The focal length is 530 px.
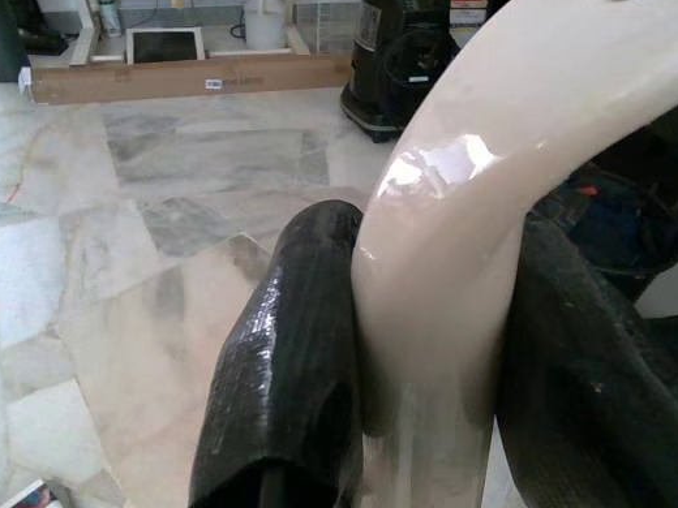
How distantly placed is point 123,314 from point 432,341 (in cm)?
101.5

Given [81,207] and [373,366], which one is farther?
[81,207]

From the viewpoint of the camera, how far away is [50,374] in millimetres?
892

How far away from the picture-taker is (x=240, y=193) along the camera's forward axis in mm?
1272

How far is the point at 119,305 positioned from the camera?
1.002 meters

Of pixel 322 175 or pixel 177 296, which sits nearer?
pixel 177 296

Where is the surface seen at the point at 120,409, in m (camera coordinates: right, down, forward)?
(-0.347, 0.247, 0.854)

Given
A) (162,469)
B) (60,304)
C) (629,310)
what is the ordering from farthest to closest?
(60,304)
(162,469)
(629,310)

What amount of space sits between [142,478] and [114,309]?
1.108 feet

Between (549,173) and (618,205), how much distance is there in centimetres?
91.9

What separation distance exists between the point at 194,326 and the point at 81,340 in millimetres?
194

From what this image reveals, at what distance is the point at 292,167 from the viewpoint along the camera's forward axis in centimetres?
135.9

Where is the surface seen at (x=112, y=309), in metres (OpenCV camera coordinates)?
(-0.421, 0.102, 0.994)

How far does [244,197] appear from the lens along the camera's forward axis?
1260 millimetres

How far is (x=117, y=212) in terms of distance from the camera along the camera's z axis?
3.939 feet

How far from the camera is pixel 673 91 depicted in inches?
2.99

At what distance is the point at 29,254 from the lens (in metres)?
1.090

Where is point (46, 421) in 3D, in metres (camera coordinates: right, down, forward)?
(-0.453, 0.259, 0.836)

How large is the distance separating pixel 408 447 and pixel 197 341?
0.920 meters

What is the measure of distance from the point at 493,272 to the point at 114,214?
4.117 ft

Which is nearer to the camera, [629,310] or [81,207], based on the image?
[629,310]

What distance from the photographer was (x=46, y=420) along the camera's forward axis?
2.743 ft

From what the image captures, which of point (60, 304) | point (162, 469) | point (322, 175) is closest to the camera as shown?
point (162, 469)
